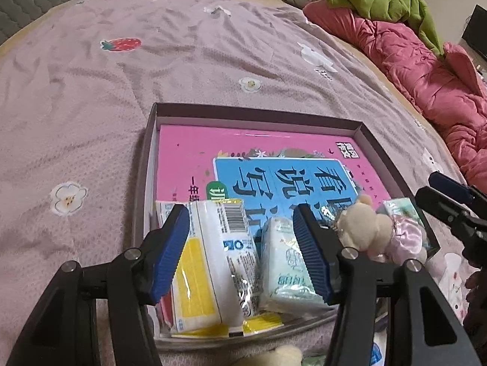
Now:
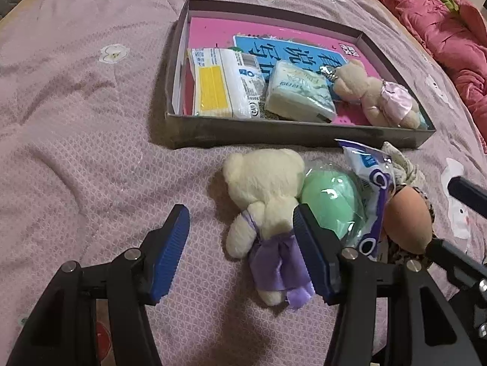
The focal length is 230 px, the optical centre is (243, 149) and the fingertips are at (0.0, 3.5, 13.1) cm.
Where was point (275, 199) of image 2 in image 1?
out of view
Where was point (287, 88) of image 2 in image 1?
[287, 290]
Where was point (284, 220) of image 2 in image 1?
out of view
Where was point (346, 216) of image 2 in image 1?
out of view
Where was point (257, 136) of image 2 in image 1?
[253, 340]
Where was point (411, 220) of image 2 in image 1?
out of view
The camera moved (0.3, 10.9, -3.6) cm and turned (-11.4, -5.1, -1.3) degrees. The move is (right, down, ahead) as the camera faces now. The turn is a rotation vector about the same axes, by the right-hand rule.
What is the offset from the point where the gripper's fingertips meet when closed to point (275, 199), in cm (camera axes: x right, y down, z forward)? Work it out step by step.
Match in image 1: out of view, so can't triangulate
Depth ≈ 13.7 cm
Right of the camera ≈ 2.0 cm
Down from the camera ≈ 3.1 cm
From the fingertips = (right, down, depth) - fingertips = (2.0, 3.1, 13.7) - (0.0, 3.5, 13.1) = (2.0, -0.4, 0.6) cm
Between the fingers? maybe
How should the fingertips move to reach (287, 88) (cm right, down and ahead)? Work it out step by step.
Match in image 1: (287, 290)
Lens distortion: too large to triangulate
Depth ≈ 17.0 cm
Right of the camera ≈ 3.4 cm
Down from the camera ≈ -4.7 cm
From the fingertips = (right, down, depth) - fingertips = (3.4, -4.7, 17.0) - (0.0, 3.5, 13.1) = (3.4, -8.2, 3.9) cm
Between the fingers? no
